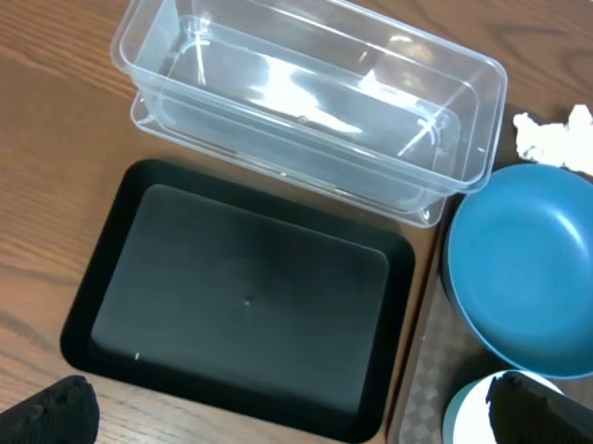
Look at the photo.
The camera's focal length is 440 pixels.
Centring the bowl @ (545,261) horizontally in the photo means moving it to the left.
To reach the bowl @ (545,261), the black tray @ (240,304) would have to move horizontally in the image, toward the right.
